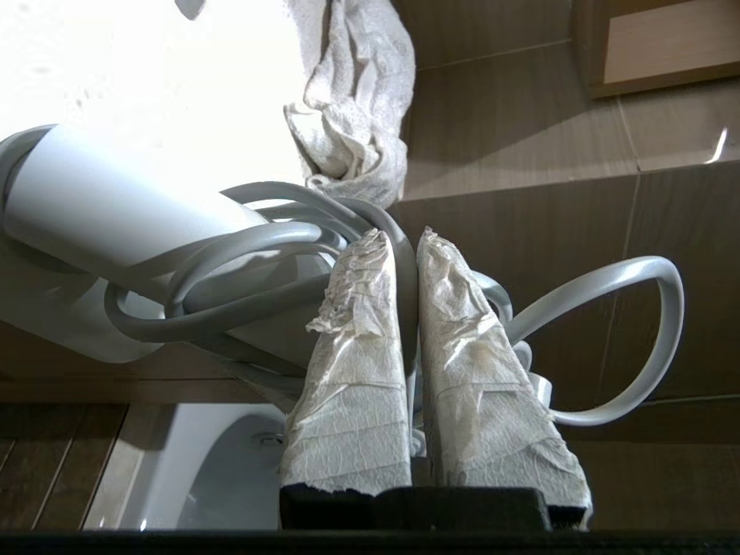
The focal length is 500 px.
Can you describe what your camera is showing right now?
Two gripper fingers wrapped in worn, pale tape are at a coiled grey cord beside a white cylindrical object, with a crumpled white cloth on a bright surface and brown tiled walls around.

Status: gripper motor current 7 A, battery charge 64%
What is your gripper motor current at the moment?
My gripper motor current is 7 A.

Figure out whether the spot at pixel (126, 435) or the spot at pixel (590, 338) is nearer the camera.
Of the spot at pixel (590, 338) and the spot at pixel (126, 435), the one in front from the camera's view is the spot at pixel (126, 435).

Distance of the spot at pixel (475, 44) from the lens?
The camera is separated from the spot at pixel (475, 44) by 0.727 m.

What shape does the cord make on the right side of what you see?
It bends into a rounded loop.

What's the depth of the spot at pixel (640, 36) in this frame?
Seen from the camera, the spot at pixel (640, 36) lies at a depth of 0.637 m.

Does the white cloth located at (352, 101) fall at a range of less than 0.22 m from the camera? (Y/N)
N

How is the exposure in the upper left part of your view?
Overexposed and very bright.

